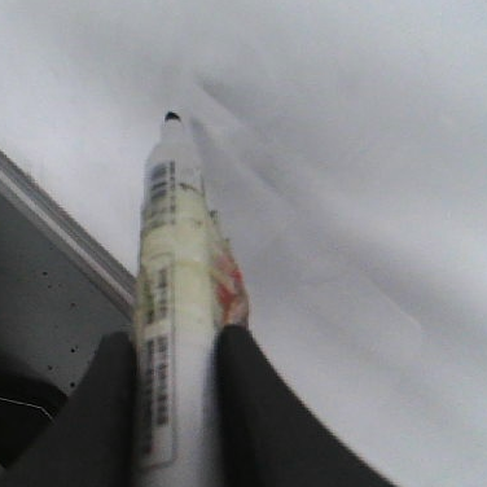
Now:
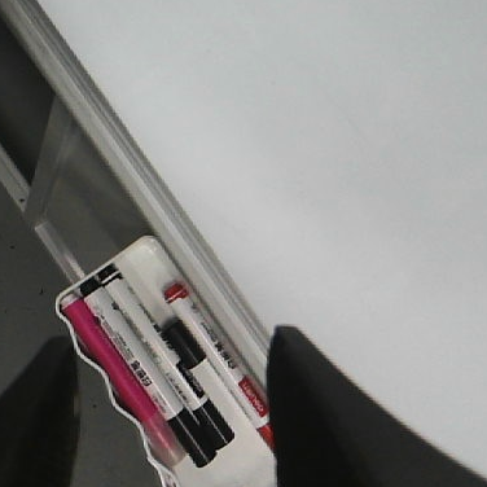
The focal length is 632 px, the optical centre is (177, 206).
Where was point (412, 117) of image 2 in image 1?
out of view
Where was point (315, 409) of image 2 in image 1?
on the gripper
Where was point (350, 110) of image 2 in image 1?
out of view
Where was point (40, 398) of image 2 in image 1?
on the gripper
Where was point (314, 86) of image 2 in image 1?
out of view
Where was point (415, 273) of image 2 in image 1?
out of view
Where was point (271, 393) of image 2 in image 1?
on the gripper
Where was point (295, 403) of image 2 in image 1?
on the gripper
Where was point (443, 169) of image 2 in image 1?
out of view
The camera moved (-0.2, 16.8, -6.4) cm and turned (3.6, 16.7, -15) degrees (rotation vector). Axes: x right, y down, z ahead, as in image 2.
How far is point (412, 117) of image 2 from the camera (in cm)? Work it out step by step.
Match in image 1: out of view, so can't triangulate
Depth ~ 22.9 cm
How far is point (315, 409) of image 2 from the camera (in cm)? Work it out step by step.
Match in image 1: it moves with the camera, so can't triangulate
Depth ~ 8.6 cm
